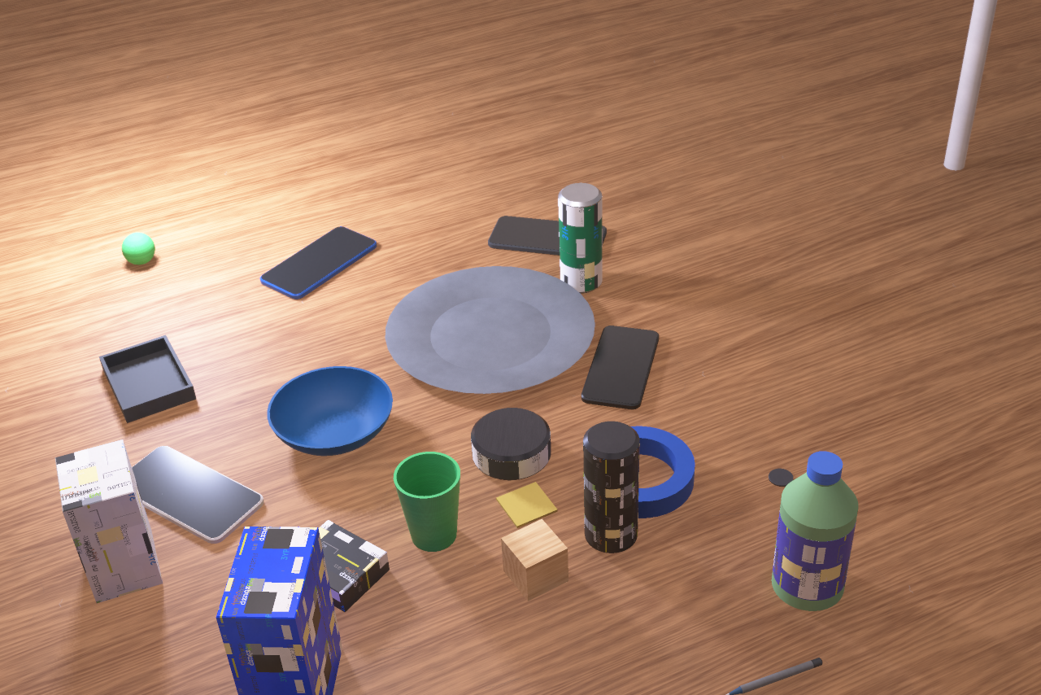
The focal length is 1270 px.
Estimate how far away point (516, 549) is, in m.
1.204
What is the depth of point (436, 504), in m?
1.217
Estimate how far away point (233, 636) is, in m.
1.020
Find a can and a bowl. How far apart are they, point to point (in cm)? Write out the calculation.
Can: pixel (511, 443), depth ≈ 133.7 cm
Bowl: pixel (330, 410), depth ≈ 143.9 cm
Offset in the image plane ≈ 20.7 cm
Depth offset = 143.9 - 133.7 = 10.2 cm
Total distance = sqrt(offset in the image plane^2 + depth offset^2) = sqrt(20.7^2 + 10.2^2) = 23.1 cm
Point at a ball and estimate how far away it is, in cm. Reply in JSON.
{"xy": [138, 248], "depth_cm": 166.8}
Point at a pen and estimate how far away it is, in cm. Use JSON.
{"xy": [777, 676], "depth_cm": 112.5}
